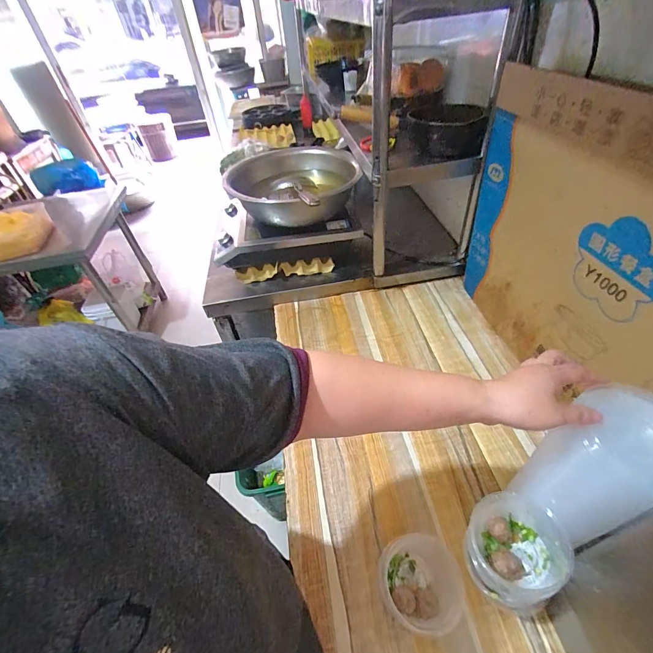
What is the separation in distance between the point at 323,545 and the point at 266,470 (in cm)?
60.2

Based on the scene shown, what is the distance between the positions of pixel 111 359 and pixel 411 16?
0.65 m

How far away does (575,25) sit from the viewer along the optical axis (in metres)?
0.53

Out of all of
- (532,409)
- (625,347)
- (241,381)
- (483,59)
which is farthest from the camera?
(483,59)

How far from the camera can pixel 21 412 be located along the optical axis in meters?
0.17

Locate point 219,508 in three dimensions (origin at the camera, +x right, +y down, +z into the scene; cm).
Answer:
(-8.3, 14.1, 26.4)

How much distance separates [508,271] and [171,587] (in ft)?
2.70

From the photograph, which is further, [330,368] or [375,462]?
[375,462]

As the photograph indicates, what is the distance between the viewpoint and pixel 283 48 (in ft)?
5.83

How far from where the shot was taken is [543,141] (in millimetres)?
585

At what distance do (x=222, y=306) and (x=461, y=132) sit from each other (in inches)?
28.04

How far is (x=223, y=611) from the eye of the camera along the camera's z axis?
22.3cm

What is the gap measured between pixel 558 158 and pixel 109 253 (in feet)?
6.47

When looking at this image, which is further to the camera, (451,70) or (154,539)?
(451,70)

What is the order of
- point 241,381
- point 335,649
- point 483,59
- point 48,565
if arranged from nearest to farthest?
point 48,565 → point 241,381 → point 335,649 → point 483,59

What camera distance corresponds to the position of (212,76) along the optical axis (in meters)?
2.00

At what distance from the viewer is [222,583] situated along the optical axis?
9.03 inches

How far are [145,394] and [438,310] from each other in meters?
0.81

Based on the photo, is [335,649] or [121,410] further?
[335,649]

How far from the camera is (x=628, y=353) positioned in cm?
51.9

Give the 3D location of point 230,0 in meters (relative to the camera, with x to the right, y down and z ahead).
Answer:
(-0.431, -1.454, 1.525)

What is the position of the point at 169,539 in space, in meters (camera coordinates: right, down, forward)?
(-0.097, 0.132, 0.211)

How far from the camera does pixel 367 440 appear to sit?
68.6cm
